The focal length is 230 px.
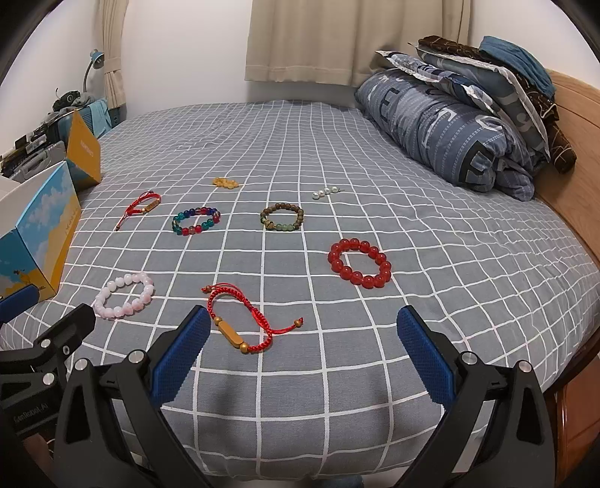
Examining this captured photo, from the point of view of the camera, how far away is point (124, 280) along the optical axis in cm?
20.0

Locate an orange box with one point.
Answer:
[83,152]

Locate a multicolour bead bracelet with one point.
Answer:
(196, 220)

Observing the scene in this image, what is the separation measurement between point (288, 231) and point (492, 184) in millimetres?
593

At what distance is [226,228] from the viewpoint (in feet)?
0.961

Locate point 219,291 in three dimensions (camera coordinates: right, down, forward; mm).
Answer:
(-83, 46, 207)

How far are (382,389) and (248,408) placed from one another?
3.94 inches

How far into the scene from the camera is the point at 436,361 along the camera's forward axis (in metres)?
0.068

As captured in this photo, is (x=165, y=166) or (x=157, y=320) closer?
(x=157, y=320)

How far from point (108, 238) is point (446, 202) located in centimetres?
59.7

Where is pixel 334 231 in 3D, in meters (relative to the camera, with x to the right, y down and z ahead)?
(0.038, -0.018, 0.308)

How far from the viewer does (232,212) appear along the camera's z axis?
1.049 ft

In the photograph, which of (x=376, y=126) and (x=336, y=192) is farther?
(x=376, y=126)

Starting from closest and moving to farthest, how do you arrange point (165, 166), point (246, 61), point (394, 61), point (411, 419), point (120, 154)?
1. point (411, 419)
2. point (165, 166)
3. point (120, 154)
4. point (394, 61)
5. point (246, 61)

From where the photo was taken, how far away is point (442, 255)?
0.280 m

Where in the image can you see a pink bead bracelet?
[125, 295]

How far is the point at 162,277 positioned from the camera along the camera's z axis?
21.8 centimetres

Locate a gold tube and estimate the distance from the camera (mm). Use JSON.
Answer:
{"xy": [230, 333], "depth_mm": 170}

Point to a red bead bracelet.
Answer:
(360, 263)

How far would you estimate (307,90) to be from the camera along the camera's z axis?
1.046m

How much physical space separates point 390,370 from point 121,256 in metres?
0.329

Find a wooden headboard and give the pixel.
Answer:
[580,187]

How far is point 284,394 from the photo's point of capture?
14.1 centimetres
